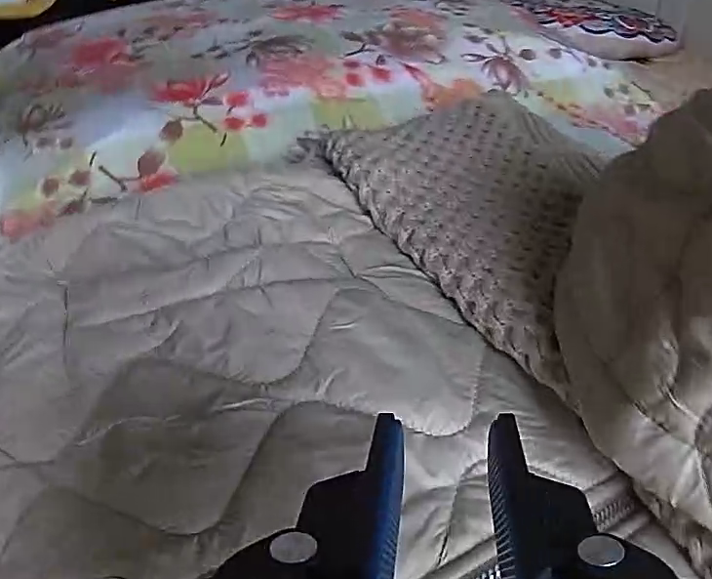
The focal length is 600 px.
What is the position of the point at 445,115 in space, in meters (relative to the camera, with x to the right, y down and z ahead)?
(0.058, -0.116, 0.387)

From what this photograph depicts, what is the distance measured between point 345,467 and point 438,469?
0.033m

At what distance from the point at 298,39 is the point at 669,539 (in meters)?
0.483

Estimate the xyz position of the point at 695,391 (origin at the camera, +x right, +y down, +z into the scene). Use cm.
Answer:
(10.9, 3.3, 17.0)

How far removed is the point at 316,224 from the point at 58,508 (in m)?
0.188

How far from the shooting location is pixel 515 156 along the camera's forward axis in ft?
1.155

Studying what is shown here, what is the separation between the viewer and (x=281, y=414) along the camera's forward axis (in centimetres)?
21.6

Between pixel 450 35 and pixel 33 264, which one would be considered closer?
pixel 33 264

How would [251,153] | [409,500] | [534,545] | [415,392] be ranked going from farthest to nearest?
[251,153]
[415,392]
[409,500]
[534,545]

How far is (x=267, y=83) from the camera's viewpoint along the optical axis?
1.488 ft

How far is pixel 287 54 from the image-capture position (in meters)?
0.486

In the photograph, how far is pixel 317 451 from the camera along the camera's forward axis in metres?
0.204

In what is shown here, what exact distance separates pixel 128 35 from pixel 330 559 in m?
0.564

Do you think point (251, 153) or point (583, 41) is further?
point (583, 41)

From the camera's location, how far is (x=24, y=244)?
290 mm

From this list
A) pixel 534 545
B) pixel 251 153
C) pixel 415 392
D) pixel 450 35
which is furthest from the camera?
pixel 450 35

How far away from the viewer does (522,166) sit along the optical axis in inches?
13.54

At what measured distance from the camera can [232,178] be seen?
330mm

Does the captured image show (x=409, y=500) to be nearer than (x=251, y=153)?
Yes

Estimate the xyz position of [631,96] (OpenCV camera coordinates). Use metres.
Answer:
(0.286, -0.206, 0.564)

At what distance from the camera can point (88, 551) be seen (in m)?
0.168

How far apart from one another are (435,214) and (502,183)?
5.1 cm

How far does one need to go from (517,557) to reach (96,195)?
0.368 metres
